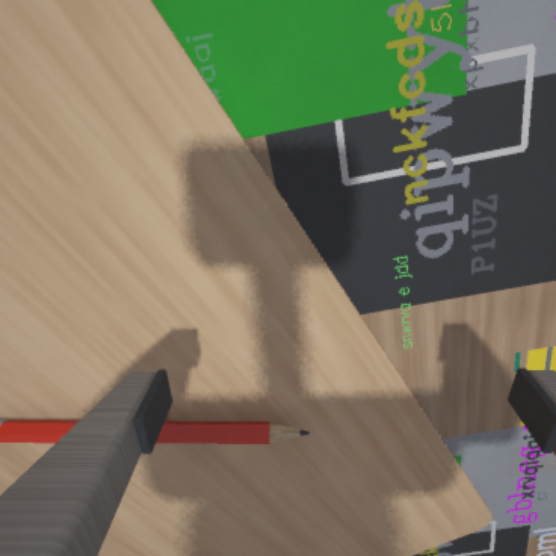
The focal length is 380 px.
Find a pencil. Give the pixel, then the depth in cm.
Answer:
[166,435], 15.7 cm

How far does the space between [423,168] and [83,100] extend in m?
0.10

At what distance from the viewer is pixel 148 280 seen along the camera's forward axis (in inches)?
5.43

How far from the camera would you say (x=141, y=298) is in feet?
0.46

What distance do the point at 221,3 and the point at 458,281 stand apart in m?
0.12

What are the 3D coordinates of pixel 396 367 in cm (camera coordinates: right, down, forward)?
(5.0, 3.8, 15.5)

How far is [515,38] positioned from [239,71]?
0.261ft

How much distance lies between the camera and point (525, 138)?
0.387ft

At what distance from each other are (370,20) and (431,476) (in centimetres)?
19.1

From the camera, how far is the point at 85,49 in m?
0.11

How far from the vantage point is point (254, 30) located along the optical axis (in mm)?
109

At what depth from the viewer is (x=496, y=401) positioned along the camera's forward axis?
16.2 centimetres

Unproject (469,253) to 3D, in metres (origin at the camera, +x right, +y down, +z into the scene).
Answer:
(0.069, -0.009, 0.134)

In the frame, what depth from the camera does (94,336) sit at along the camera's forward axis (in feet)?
0.48

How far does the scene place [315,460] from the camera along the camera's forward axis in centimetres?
17.5
